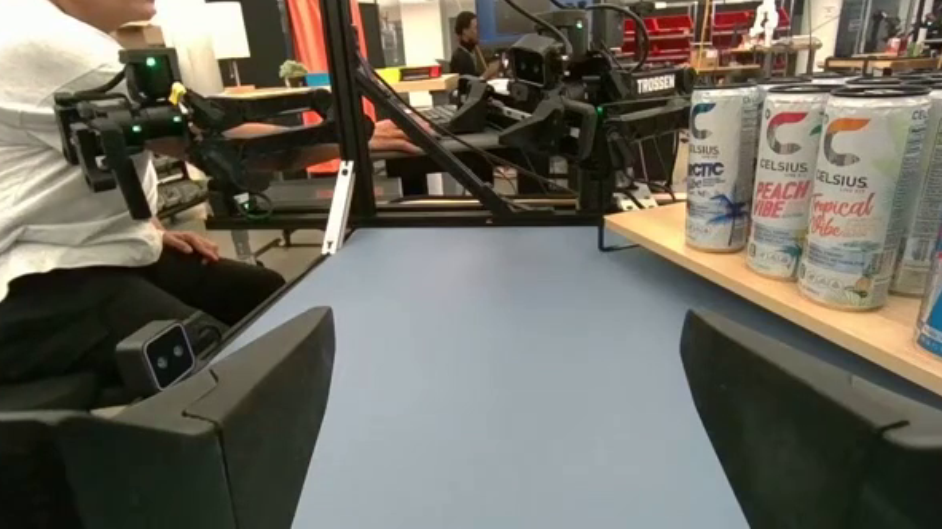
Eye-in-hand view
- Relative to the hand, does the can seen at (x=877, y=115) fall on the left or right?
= right
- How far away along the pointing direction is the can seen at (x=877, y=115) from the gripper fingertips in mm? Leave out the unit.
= 245
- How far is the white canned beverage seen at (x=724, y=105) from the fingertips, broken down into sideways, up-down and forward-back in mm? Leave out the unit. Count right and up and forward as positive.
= +223, +10, +391
